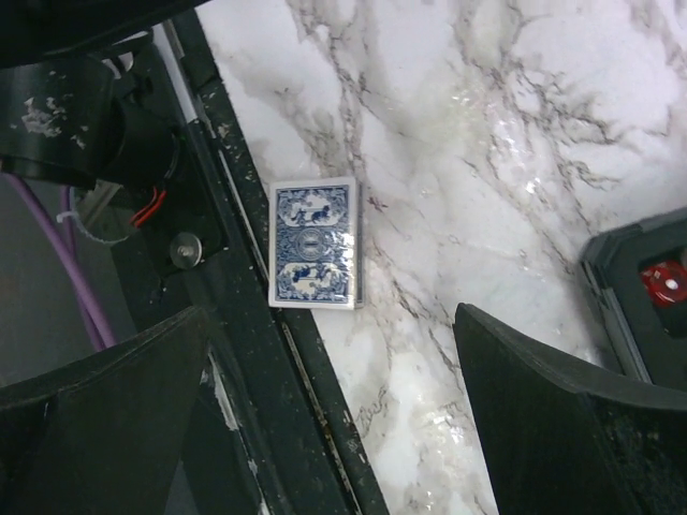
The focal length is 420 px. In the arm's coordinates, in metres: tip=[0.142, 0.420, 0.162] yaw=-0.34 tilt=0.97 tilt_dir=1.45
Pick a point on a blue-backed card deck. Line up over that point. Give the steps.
Blue-backed card deck: pixel (316, 219)
Where the gripper would land: (404, 302)
Error right in the picture ≈ -0.056 m
Error up in the picture ≈ 0.059 m
Picture right, in the arm's axes = (cos(yaw), sin(yaw)) = (cos(-0.34), sin(-0.34)) = (0.943, -0.333)
Picture up, in the arm's axes = (-sin(yaw), cos(yaw)) = (0.333, 0.943)
Move = error right · picture right + error up · picture up = -0.056 · (0.943, -0.333) + 0.059 · (0.333, 0.943) = (-0.033, 0.074) m
New position = tip + move = (0.142, 0.420) + (-0.033, 0.074) = (0.109, 0.494) m
Length of the move = √((-0.033)² + 0.074²) = 0.081 m
Lined up already (within 0.02 m)? 0.081 ≥ 0.02, so no
